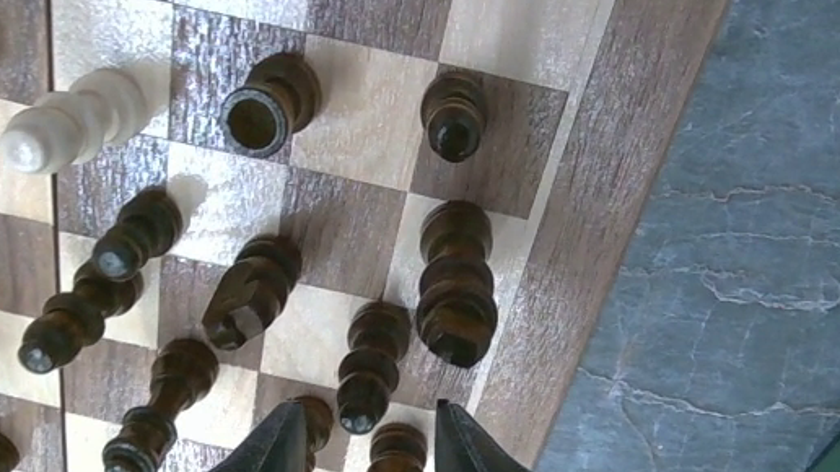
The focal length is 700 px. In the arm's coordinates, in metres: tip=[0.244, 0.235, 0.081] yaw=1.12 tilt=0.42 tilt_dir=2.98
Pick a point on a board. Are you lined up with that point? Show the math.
Board: pixel (393, 13)
Going straight down, the gripper lands at: (375, 389)
Offset right in the picture ≈ 0.001 m
Offset up in the picture ≈ 0.077 m
Picture right, in the arm's axes = (cos(yaw), sin(yaw)) = (cos(1.12), sin(1.12)) = (0.436, 0.900)
Picture up, in the arm's axes = (-sin(yaw), cos(yaw)) = (-0.900, 0.436)
Move = offset right × picture right + offset up × picture up = 0.001 × (0.436, 0.900) + 0.077 × (-0.900, 0.436) = (-0.069, 0.034) m
New position = tip + move = (0.244, 0.235) + (-0.069, 0.034) = (0.175, 0.269) m
Distance to move = √((-0.069)² + 0.034²) = 0.077 m
Lined up (within 0.02 m)? 0.077 ≥ 0.02, so no
